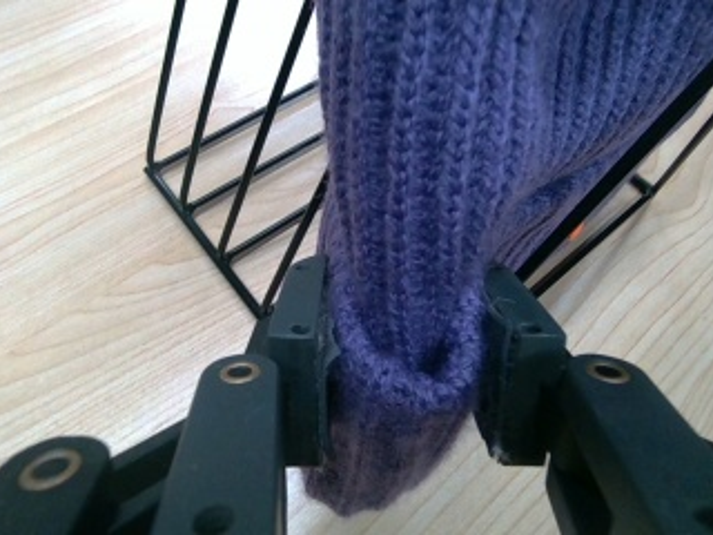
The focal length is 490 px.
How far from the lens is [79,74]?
0.255m

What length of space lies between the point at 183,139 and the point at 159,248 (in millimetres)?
63

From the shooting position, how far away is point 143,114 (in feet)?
0.803

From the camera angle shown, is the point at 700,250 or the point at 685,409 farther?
the point at 700,250

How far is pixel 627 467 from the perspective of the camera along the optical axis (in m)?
0.050

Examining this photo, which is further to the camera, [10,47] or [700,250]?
[10,47]

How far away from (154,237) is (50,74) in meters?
0.125

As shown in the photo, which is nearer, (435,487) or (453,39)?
(453,39)

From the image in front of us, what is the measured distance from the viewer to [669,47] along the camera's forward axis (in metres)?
0.077

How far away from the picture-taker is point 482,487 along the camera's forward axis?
173 millimetres

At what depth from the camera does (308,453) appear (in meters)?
0.075

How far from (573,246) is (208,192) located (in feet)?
0.560

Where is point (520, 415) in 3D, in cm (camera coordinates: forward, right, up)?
(7.0, 2.4, -2.1)

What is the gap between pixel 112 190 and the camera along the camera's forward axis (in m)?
0.221

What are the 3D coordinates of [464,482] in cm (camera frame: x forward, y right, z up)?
(17.4, 3.9, -7.7)

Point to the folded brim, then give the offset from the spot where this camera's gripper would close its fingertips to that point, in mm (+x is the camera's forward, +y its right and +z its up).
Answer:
[408, 166], offset (-47, 0, 22)

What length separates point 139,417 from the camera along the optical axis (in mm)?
175
